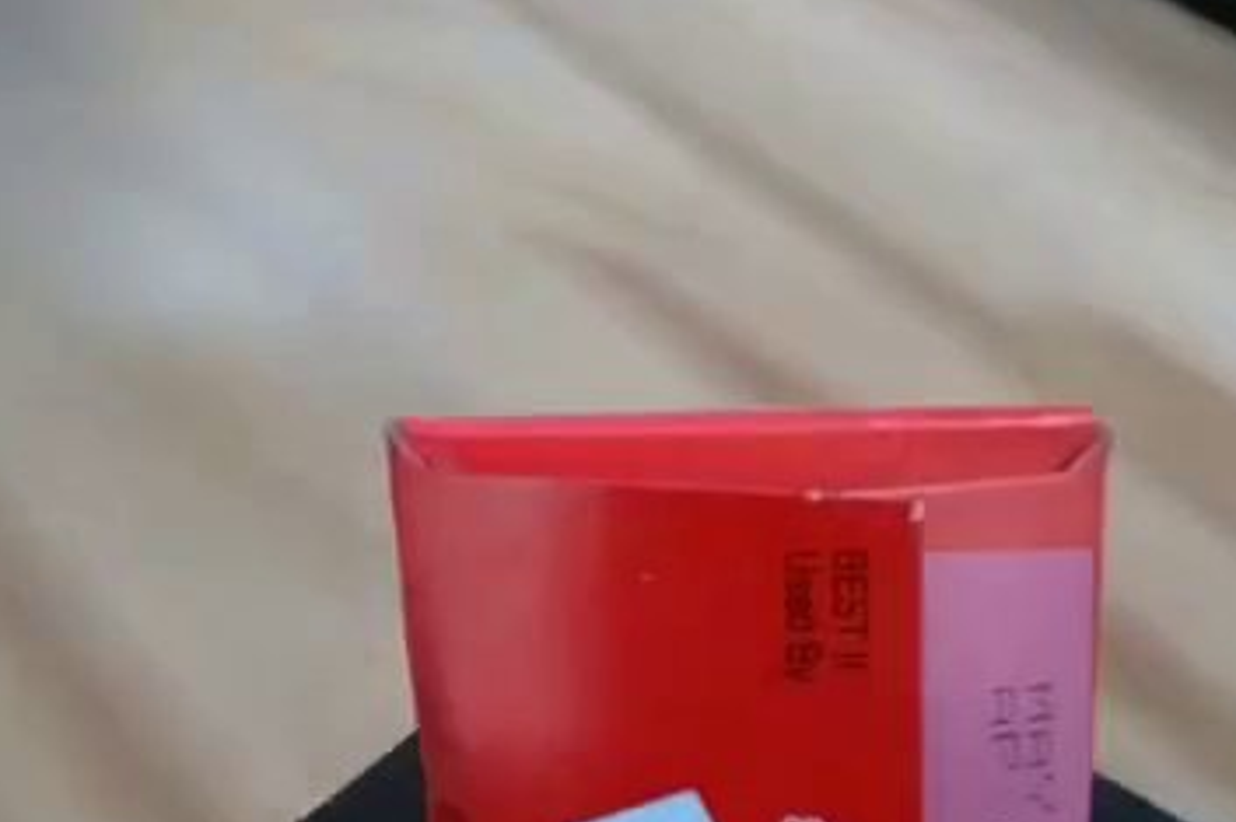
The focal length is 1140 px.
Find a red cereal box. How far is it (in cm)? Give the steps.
Location: (747, 792)
Edges: (428, 790), (1090, 790)
Span in the image = 1090 - 428 = 662 px
Physical span ~ 4.1 cm
Distance from the camera = focal length * physical span / span in the image = 1140 * 4.1 / 662 = 7.1 cm
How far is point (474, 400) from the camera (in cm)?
32.6
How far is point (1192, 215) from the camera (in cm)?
27.2
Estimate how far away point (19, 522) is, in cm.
37.5
